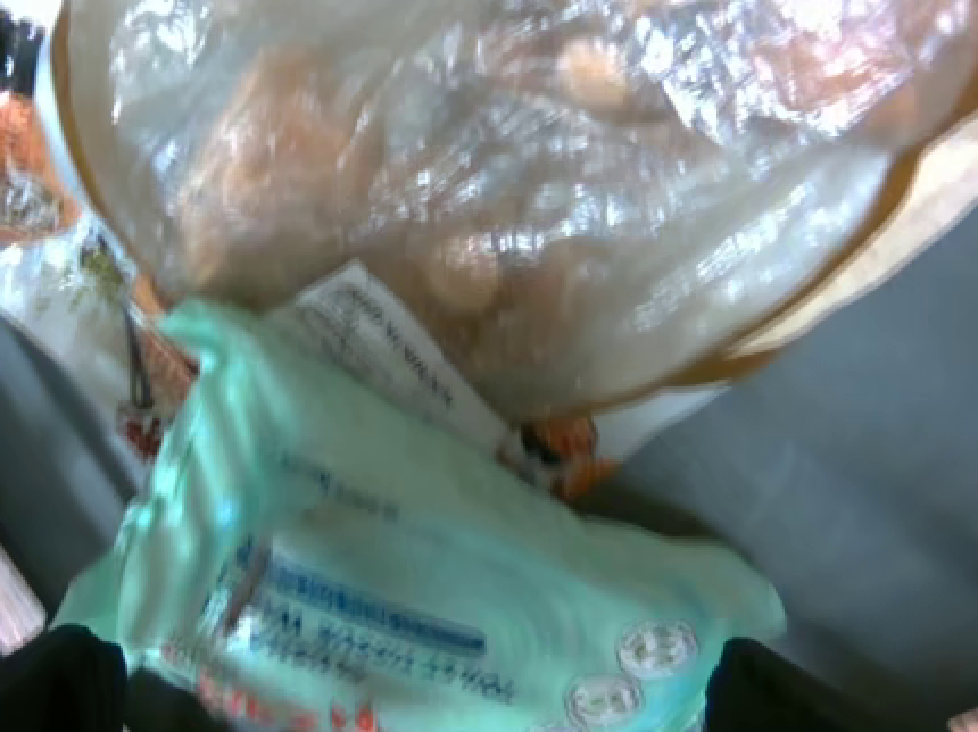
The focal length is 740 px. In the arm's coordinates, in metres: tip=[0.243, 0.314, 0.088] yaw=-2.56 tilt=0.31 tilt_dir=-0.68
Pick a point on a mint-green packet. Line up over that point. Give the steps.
Mint-green packet: pixel (405, 601)
Spot straight below the gripper: (410, 623)
Offset right in the image ≈ -0.001 m
Offset up in the image ≈ 0.003 m
Image right, in the arm's axes = (cos(yaw), sin(yaw)) = (cos(-2.56), sin(-2.56)) = (-0.836, -0.549)
Image up, in the arm's axes = (-sin(yaw), cos(yaw)) = (0.549, -0.836)
Move = offset right × image right + offset up × image up = -0.001 × (-0.836, -0.549) + 0.003 × (0.549, -0.836) = (0.002, -0.002) m
Target = tip + move = (0.243, 0.314) + (0.002, -0.002) = (0.245, 0.312) m
Distance to move = √(0.002² + (-0.002)²) = 0.003 m
Already lined up (within 0.02 m)? 0.003 < 0.02, so yes
